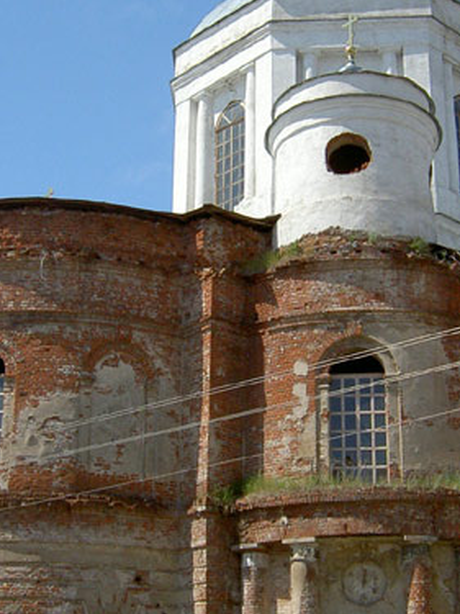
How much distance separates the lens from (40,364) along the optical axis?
1840 cm

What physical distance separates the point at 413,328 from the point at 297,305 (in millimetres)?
1753

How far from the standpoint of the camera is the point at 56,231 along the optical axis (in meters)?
19.1

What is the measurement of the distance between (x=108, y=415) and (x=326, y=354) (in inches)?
129

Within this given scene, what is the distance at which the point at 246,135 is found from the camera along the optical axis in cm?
2462

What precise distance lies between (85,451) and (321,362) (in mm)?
3615

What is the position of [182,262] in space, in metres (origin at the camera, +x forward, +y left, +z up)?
(19.60, 0.73, 0.68)

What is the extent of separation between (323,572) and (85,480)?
3578mm

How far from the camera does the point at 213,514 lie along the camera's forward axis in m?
17.8

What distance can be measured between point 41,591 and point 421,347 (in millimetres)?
6378

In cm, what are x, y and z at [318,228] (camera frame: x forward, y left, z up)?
(1949, -136, 121)

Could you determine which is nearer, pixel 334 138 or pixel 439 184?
pixel 334 138

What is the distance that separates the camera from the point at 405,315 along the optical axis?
1856 centimetres

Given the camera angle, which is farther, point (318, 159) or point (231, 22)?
point (231, 22)

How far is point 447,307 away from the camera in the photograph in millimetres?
18860

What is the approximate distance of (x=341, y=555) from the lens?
17.4 m

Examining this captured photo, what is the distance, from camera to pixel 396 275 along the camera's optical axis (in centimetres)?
1878

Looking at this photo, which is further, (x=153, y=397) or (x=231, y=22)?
(x=231, y=22)

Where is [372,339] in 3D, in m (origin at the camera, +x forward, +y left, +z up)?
(18.45, -2.08, -0.48)

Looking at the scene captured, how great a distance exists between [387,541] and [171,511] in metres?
3.21

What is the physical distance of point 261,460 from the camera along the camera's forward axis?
1837 centimetres
